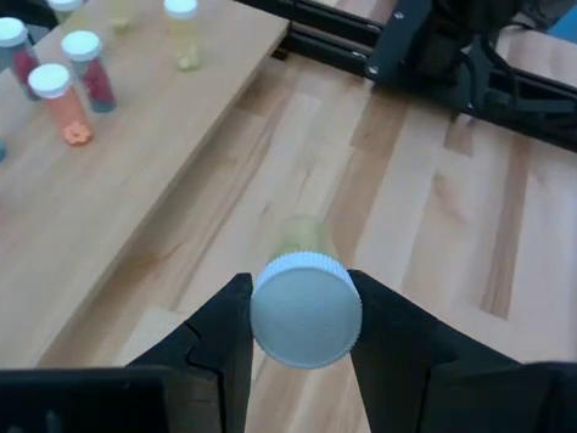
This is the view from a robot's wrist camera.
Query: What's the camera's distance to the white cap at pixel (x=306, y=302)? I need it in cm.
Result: 8.8 cm
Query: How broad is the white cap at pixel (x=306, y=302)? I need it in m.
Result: 0.025 m
